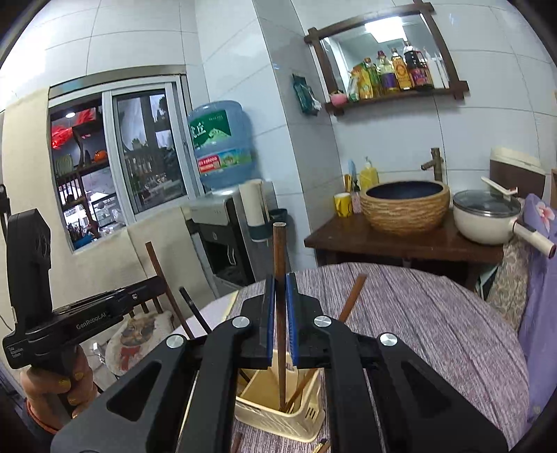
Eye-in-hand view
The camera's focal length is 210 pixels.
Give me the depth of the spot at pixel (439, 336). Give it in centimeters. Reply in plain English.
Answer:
Its depth is about 27 cm.
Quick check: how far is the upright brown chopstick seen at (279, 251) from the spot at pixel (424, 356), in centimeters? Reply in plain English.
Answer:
Estimated: 35 cm.
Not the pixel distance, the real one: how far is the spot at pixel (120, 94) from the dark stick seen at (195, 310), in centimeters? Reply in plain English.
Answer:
approx 111 cm
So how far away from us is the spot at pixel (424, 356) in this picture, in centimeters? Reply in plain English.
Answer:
I'd say 25 cm.
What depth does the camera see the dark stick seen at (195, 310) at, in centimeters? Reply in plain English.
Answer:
The dark stick seen at (195, 310) sits about 23 cm away.
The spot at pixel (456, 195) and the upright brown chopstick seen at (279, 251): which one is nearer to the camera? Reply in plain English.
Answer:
The upright brown chopstick seen at (279, 251) is nearer the lens.
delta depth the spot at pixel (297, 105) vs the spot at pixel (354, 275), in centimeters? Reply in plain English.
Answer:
Depth difference is 30 cm.
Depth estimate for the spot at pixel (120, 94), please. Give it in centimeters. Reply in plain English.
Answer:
68 cm, roughly.
